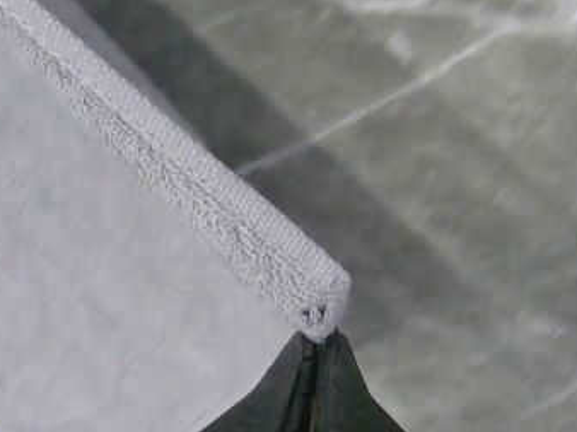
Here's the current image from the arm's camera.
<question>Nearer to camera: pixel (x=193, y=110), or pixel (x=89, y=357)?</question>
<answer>Pixel (x=193, y=110)</answer>
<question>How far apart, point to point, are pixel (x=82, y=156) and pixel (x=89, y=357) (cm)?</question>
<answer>8.1cm</answer>
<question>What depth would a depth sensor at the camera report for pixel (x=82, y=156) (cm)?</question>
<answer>24.2cm</answer>
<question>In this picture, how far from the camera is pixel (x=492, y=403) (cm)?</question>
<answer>23.8cm</answer>
